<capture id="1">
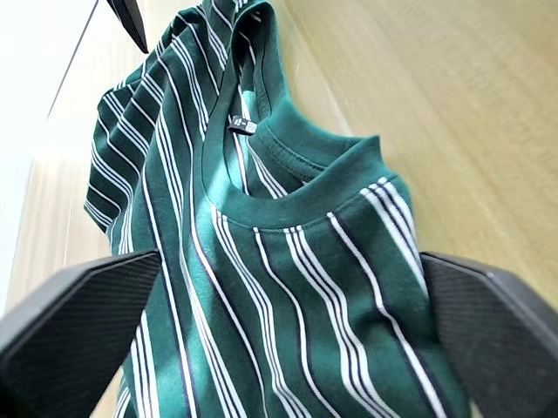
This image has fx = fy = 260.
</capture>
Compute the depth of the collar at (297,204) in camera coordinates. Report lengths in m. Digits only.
0.101

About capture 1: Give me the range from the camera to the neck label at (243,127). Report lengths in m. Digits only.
0.165

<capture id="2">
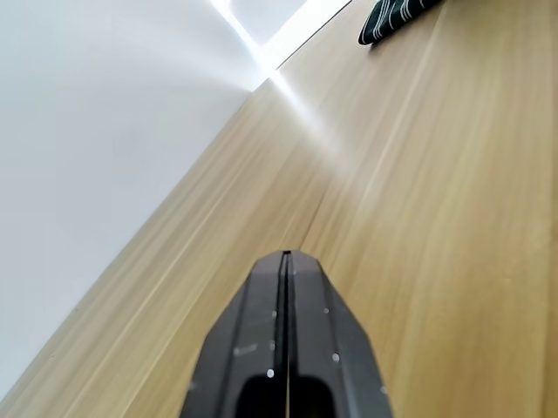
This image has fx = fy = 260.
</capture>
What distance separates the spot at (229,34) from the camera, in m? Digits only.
0.837

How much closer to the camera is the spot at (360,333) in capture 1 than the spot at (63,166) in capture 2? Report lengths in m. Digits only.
0.498

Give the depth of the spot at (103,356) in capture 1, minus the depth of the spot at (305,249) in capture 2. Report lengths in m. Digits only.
-0.136

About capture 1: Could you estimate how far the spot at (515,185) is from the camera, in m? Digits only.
0.087

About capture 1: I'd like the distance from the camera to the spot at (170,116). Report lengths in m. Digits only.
0.210

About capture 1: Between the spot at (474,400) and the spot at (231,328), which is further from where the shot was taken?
spot at (231,328)

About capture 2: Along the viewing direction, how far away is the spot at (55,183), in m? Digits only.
0.571

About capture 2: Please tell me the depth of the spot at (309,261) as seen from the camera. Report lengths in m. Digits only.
0.084

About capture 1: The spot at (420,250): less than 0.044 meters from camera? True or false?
false

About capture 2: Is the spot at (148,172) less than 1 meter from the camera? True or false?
true

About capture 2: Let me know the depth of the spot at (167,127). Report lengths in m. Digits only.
0.715

